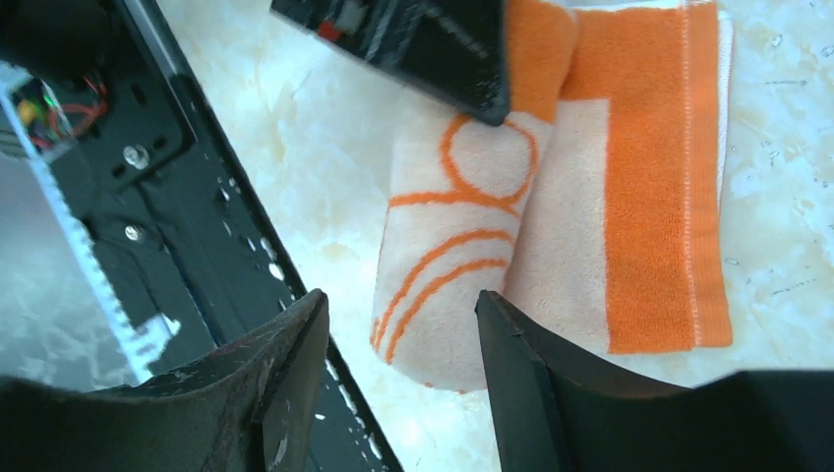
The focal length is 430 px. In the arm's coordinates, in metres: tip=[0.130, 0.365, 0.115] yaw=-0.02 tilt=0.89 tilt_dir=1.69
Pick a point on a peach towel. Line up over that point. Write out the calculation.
Peach towel: pixel (612, 277)
Spot straight below the gripper: (420, 287)
Error right in the image ≈ 0.091 m
Error up in the image ≈ 0.003 m
Image right, in the arm's axes = (cos(yaw), sin(yaw)) = (cos(-0.02), sin(-0.02)) = (1.000, -0.020)
Image up, in the arm's axes = (-sin(yaw), cos(yaw)) = (0.020, 1.000)
Move = error right * image right + error up * image up = 0.091 * (1.000, -0.020) + 0.003 * (0.020, 1.000) = (0.091, 0.001) m
Target = tip + move = (0.130, 0.365) + (0.091, 0.001) = (0.221, 0.366) m
Distance to move = sqrt(0.091^2 + 0.001^2) = 0.091 m
Lined up to begin with (within 0.02 m)? 0.091 >= 0.02, so no
